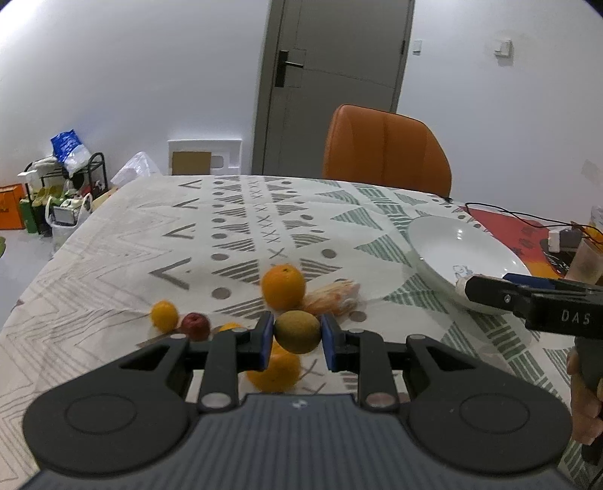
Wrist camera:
- I need to know which of point 181,93 and point 182,317 is farther from the camera.
- point 181,93
- How far off is point 322,270 from whoever took this picture?
- 31 cm
- What's the depth to point 204,74?
- 131 cm
